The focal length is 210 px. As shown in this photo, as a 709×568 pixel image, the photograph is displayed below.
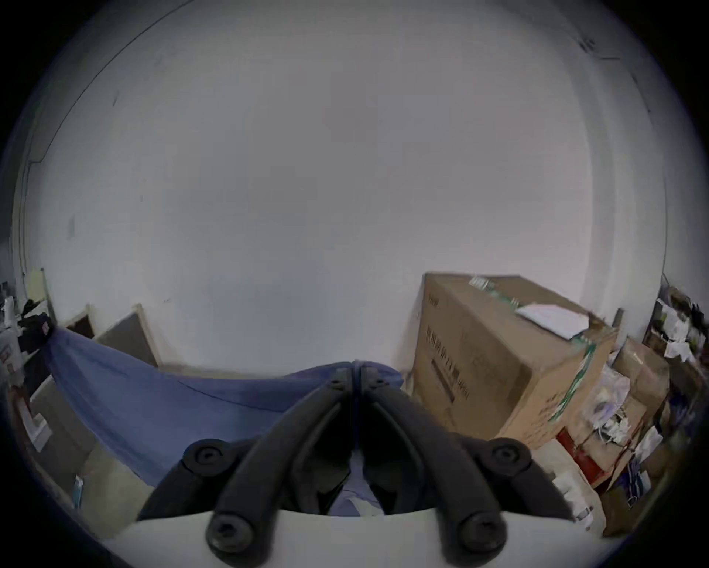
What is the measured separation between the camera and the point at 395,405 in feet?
0.232

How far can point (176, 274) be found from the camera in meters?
0.763

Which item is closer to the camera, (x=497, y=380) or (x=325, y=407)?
(x=325, y=407)

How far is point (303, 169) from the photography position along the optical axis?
2.238 ft

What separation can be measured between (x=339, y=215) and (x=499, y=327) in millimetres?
632

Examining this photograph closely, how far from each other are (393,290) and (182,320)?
105.6cm

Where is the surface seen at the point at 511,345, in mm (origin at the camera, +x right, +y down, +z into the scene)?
(332, 129, 350)

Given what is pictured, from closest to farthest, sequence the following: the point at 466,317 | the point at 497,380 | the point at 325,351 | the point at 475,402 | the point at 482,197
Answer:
the point at 497,380, the point at 475,402, the point at 466,317, the point at 482,197, the point at 325,351

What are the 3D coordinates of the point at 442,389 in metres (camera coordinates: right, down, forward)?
(0.307, 0.362, 0.630)

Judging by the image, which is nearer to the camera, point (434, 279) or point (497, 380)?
point (497, 380)

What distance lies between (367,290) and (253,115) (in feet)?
2.835

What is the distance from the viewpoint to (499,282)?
810 mm

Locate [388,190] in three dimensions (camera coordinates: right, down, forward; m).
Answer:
(0.126, -0.349, 0.725)

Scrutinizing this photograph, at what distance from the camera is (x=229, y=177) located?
0.664 m

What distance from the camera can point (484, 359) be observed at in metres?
0.426

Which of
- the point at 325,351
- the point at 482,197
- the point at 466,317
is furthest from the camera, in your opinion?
the point at 325,351

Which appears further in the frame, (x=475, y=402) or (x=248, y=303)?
(x=248, y=303)

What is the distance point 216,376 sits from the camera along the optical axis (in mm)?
872

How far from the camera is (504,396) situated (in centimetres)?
33.1

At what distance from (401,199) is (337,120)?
0.390 metres

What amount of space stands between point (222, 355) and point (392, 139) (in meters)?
1.245

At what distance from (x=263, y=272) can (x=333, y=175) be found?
1.520ft

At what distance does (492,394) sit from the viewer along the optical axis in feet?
1.226
